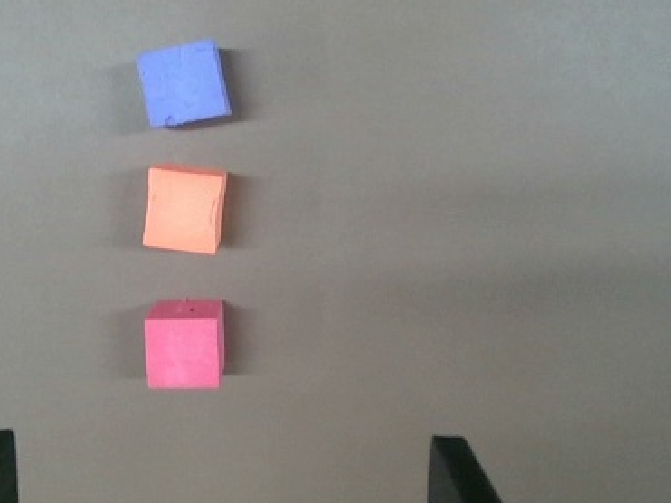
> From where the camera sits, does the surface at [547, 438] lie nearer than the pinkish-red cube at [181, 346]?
no
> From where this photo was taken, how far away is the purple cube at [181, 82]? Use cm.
53 cm
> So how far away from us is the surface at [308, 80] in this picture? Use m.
0.59 m
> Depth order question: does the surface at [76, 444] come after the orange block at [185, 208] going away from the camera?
yes
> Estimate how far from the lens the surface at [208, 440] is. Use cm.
65 cm
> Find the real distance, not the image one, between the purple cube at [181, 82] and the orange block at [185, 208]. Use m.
0.10 m
